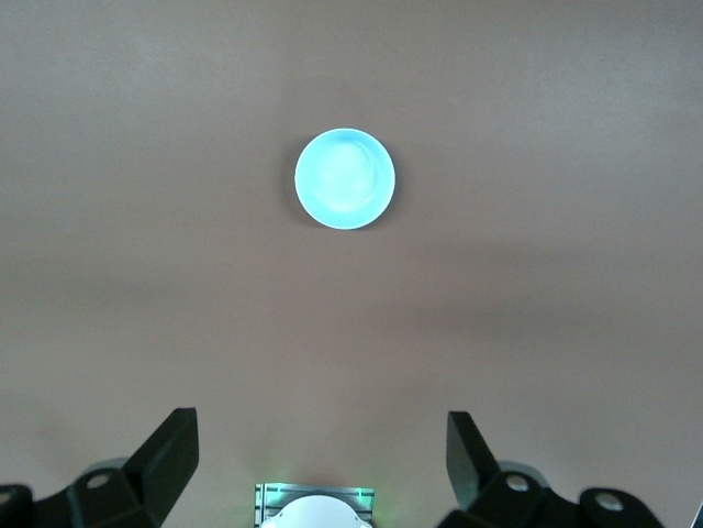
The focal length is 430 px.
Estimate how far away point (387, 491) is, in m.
0.704
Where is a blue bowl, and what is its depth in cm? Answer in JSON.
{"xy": [345, 173], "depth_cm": 55.1}
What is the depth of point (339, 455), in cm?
67.9
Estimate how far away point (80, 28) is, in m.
0.492
